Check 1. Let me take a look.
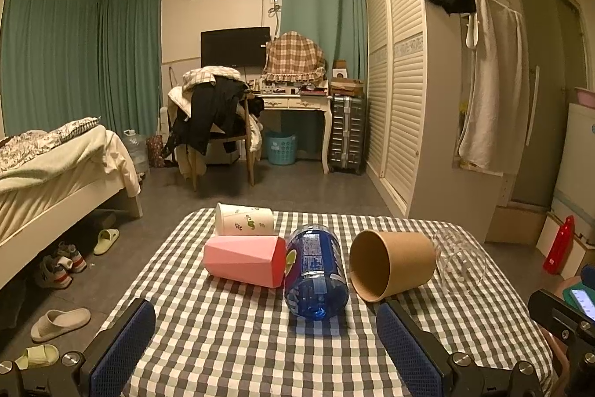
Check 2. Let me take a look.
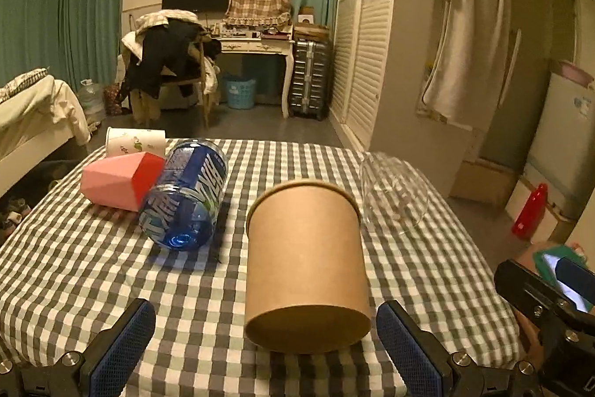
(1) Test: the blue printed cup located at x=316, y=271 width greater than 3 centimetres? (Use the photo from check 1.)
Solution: yes
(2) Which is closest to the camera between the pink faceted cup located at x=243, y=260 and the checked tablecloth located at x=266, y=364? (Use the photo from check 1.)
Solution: the checked tablecloth
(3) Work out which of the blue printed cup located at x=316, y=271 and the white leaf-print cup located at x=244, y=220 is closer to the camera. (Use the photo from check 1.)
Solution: the blue printed cup
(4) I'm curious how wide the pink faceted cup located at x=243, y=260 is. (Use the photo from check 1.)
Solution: 5.7 centimetres
